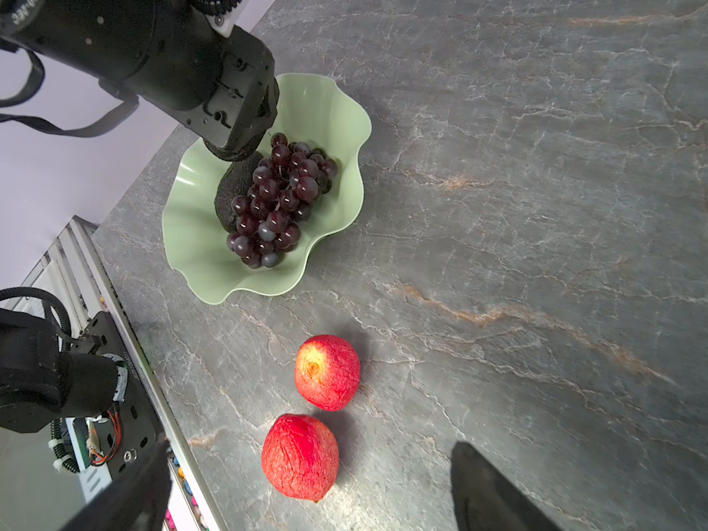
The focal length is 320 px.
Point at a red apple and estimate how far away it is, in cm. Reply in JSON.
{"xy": [327, 370], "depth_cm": 23.5}
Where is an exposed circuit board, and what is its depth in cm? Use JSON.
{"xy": [93, 444], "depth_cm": 35.8}
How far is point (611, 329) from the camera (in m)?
0.210
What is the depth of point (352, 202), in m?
0.261
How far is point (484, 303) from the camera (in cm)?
24.7
